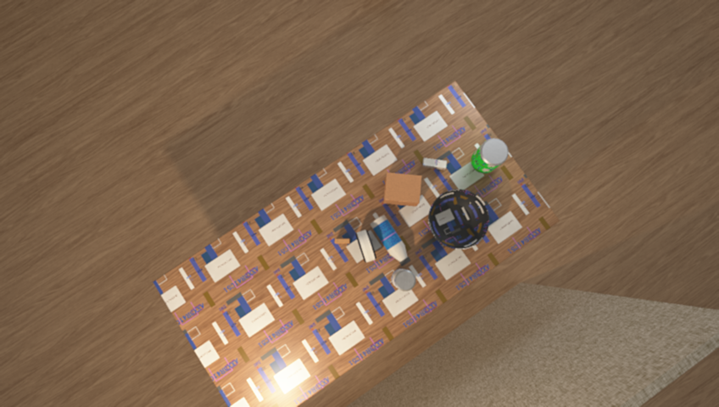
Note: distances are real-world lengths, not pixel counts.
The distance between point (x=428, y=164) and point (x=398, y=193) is 13.9 cm.
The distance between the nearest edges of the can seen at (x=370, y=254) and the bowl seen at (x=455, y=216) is 16.1 cm.
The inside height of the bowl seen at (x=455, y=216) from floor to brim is 6.1 cm.
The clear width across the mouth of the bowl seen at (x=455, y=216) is 15.9 cm.
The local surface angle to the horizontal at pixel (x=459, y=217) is 0°.
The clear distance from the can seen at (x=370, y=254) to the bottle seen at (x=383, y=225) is 1.7 cm.
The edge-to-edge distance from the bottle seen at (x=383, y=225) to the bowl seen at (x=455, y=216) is 8.1 cm.
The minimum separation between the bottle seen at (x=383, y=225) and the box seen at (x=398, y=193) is 3.5 cm.
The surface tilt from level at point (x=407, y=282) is 0°.
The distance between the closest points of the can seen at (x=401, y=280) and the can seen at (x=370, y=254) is 6.2 cm.
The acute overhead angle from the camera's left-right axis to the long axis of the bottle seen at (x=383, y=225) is 57°.
